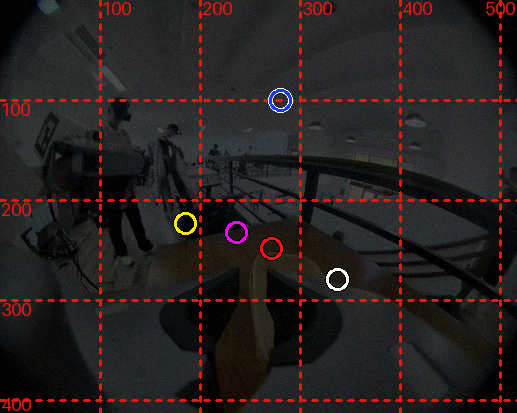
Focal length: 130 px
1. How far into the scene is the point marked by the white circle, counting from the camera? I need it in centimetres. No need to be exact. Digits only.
27
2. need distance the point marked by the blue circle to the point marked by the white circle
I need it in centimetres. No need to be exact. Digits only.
565
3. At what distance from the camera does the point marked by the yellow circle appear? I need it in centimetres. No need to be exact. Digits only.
97
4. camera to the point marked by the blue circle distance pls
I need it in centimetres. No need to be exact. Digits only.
404
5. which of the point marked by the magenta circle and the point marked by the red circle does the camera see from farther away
point marked by the magenta circle
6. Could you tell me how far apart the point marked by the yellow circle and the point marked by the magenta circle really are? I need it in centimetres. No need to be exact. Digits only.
72
